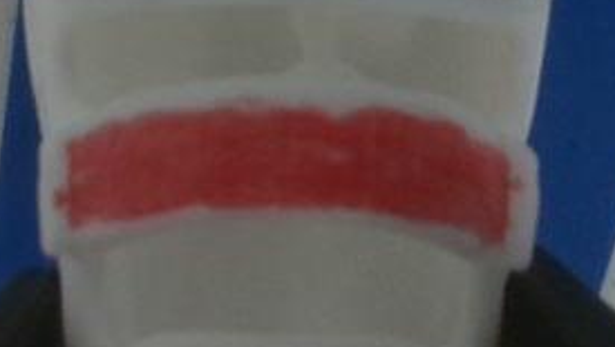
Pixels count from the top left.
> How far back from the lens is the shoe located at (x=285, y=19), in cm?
9.1 centimetres
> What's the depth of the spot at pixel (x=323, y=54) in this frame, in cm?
9.2 centimetres
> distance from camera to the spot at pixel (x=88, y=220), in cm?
9.4 centimetres
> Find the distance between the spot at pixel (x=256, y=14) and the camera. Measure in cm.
9.1 centimetres
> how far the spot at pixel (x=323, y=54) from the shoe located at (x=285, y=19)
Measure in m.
0.005 metres
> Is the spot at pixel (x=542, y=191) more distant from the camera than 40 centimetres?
no
